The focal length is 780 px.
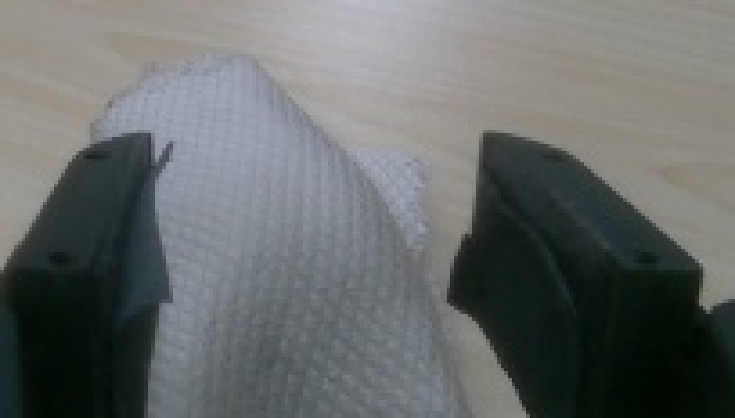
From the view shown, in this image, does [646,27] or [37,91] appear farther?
[646,27]

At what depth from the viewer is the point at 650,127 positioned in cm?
21.6

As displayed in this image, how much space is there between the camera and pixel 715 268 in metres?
0.190

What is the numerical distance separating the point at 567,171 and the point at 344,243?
0.032 metres

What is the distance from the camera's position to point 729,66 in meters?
0.238

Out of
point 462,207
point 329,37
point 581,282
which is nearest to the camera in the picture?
point 581,282

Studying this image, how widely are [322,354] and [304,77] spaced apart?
11.0cm

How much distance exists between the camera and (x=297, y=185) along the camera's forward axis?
0.116 meters

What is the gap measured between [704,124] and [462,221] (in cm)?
7.9

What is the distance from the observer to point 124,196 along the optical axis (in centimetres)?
8.1

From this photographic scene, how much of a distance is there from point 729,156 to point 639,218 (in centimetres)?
14.7

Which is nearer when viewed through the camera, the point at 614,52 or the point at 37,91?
the point at 37,91

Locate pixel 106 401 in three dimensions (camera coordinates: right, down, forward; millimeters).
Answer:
(-24, 18, 71)

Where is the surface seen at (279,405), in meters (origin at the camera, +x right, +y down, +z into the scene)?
(-0.011, 0.024, 0.098)

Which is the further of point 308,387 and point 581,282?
point 308,387

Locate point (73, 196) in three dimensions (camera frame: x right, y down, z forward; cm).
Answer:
(-3.1, -0.1, 7.9)

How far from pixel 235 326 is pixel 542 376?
35 mm

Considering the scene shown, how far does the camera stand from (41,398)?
7.0 centimetres

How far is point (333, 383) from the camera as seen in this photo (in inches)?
4.55

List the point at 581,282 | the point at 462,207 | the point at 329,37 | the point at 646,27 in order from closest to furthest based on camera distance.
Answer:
the point at 581,282, the point at 462,207, the point at 329,37, the point at 646,27

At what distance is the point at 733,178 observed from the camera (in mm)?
209

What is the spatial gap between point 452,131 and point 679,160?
57 millimetres

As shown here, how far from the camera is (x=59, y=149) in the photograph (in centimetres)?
18.2
